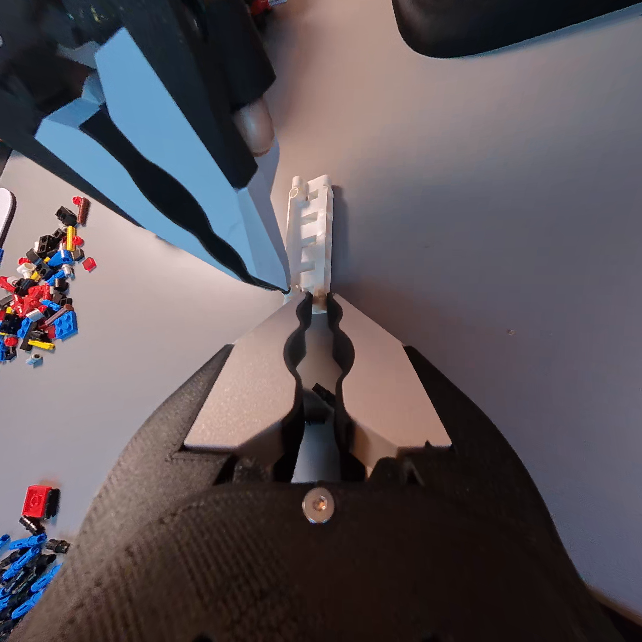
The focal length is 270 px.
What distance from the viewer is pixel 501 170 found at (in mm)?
150

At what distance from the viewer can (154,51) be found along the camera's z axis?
0.205 feet

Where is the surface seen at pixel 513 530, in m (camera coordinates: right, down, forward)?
(0.036, 0.039, 0.050)

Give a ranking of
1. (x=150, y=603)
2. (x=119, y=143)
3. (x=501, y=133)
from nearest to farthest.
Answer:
(x=150, y=603), (x=119, y=143), (x=501, y=133)

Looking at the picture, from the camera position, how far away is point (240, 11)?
7.2 centimetres

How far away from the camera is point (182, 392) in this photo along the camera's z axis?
0.077 metres

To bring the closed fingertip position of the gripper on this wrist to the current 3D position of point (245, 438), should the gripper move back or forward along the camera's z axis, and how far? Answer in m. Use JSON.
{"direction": "back", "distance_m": 0.087}

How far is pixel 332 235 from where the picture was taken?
0.552 ft

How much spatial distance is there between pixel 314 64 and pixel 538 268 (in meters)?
0.215

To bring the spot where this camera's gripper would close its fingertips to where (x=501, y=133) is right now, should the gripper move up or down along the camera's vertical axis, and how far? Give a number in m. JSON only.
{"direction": "up", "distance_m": 0.094}

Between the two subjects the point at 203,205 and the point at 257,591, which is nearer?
the point at 257,591

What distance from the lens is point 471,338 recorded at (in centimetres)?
13.5

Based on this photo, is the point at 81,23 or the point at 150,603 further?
the point at 81,23

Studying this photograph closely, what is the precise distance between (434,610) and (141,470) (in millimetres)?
60

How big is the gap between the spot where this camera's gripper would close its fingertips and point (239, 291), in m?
0.059

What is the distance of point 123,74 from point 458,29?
20.3 cm

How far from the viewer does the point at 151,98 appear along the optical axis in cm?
7.1

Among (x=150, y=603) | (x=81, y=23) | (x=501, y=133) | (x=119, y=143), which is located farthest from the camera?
(x=501, y=133)

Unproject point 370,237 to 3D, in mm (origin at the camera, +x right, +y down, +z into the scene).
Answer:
(30, -50, 162)

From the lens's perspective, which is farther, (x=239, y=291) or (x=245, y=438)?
(x=239, y=291)

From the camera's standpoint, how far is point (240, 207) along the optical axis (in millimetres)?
95

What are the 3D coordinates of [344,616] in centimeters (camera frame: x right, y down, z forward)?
(0.3, 4.2, 3.8)

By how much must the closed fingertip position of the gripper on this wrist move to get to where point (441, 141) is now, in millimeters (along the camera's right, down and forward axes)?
(73, -95, 11)

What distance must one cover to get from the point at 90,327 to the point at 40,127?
156mm

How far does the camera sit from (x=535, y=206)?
0.141 m

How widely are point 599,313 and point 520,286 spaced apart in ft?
0.108

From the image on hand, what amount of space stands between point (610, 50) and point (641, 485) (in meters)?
0.222
